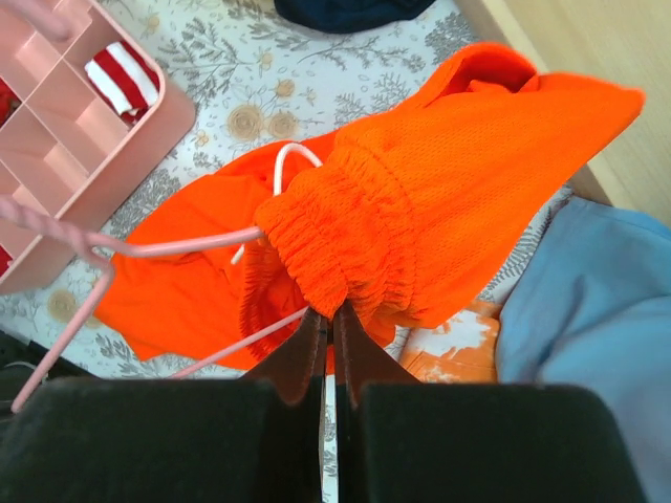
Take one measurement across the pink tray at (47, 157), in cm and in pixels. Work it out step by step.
True size ≈ 17.4 cm
Opposite edges: (12, 115), (194, 115)
Size in pixels = 194 - 12 = 182 px
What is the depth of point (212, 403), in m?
0.033
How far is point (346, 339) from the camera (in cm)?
10.2
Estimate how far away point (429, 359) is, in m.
0.389
